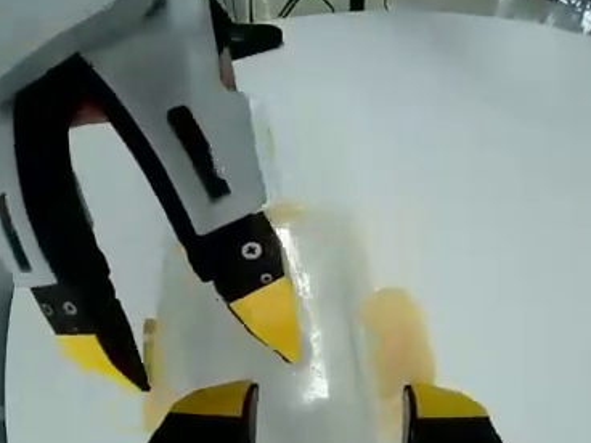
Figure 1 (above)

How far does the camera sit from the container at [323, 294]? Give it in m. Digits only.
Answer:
0.234
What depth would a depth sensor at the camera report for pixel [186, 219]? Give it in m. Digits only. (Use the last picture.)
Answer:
0.084
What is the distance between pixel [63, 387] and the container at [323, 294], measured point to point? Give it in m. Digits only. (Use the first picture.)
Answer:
0.229
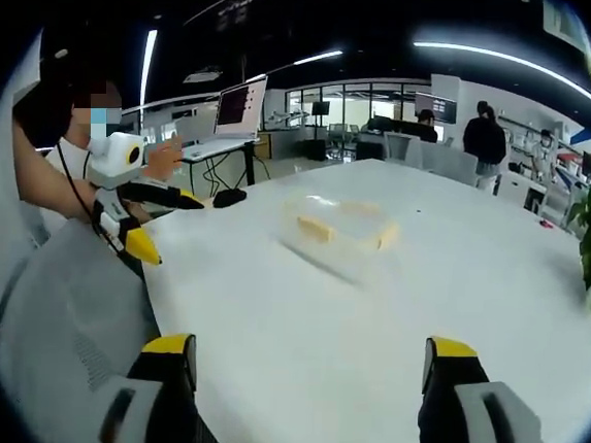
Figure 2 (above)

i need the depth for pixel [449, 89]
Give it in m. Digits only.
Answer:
3.368
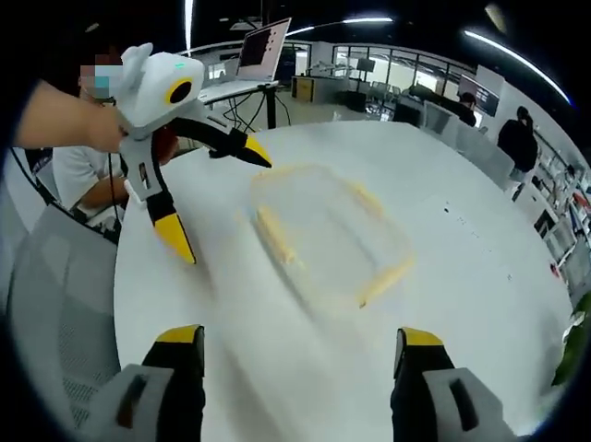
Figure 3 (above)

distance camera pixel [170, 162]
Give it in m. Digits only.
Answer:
0.417
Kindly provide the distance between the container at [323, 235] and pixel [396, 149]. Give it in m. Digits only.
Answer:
0.429
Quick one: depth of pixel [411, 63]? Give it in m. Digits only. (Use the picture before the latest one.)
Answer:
3.526
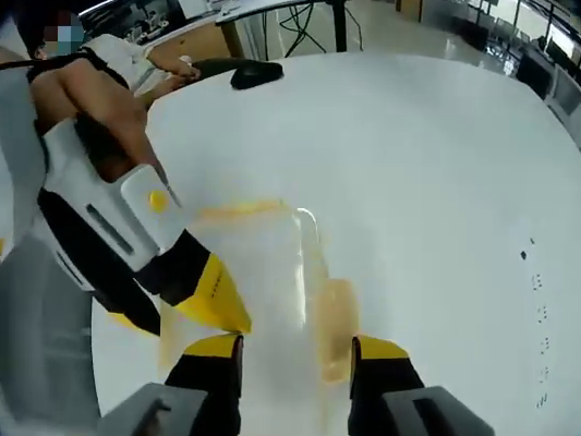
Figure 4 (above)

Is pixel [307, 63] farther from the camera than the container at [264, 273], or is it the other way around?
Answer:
pixel [307, 63]
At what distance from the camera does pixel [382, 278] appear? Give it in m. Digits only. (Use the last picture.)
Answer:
0.194
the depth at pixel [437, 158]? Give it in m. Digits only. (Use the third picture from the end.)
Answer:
1.001
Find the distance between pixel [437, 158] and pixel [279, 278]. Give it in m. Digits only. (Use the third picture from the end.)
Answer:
1.163
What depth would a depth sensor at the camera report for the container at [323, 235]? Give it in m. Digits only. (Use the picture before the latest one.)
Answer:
0.258
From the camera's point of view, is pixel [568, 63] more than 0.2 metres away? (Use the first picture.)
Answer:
yes
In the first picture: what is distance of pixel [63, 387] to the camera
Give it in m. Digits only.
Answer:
0.204
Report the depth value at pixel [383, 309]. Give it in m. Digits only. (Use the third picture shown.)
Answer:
0.191
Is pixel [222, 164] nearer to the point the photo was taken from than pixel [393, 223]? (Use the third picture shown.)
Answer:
no
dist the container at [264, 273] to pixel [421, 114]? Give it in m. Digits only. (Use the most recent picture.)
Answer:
0.318
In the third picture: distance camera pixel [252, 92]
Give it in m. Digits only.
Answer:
0.440
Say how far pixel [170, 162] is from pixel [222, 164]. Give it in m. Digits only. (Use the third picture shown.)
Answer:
0.187
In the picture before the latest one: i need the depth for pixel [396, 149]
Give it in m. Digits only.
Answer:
0.483
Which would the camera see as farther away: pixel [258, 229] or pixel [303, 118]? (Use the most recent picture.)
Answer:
pixel [303, 118]
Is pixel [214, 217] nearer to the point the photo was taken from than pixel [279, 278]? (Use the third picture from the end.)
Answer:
no
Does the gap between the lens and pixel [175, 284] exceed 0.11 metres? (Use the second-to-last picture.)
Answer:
yes
